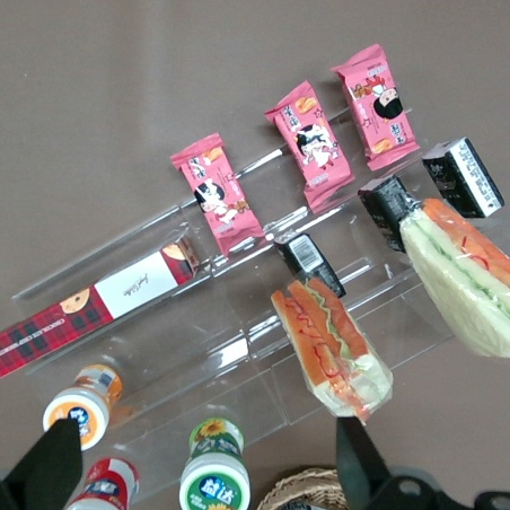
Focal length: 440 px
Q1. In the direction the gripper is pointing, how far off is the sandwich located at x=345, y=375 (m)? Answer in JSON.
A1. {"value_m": 0.145}

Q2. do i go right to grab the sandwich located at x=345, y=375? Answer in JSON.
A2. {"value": true}

